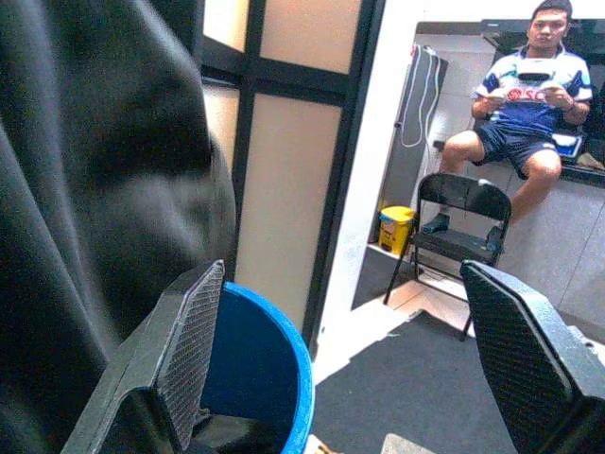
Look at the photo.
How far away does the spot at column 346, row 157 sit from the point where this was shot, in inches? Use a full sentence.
The spot at column 346, row 157 sits 42.4 in from the camera.
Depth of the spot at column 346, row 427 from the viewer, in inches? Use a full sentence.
The spot at column 346, row 427 sits 41.8 in from the camera.
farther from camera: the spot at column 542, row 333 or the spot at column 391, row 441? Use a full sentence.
Of the spot at column 542, row 333 and the spot at column 391, row 441, the camera is farther from the spot at column 391, row 441.
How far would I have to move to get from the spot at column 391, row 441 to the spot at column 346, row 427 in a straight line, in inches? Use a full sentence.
As the crow flies, the spot at column 391, row 441 to the spot at column 346, row 427 is 4.9 in.
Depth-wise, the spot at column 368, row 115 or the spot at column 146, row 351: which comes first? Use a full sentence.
Of the spot at column 368, row 115 and the spot at column 146, row 351, nearest the camera position is the spot at column 146, row 351.
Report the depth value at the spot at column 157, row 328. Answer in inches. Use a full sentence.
The spot at column 157, row 328 sits 3.1 in from the camera.
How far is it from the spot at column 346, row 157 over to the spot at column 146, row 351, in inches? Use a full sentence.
Measured point to point, the spot at column 346, row 157 and the spot at column 146, row 351 are 40.7 in apart.
